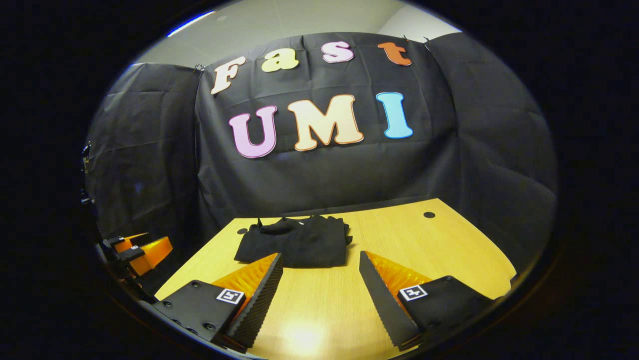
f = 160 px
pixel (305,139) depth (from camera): 0.795 metres
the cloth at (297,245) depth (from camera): 0.479 metres
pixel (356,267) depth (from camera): 0.377 metres
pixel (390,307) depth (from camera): 0.062 metres
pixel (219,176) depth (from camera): 0.918 metres
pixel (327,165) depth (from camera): 0.825 metres
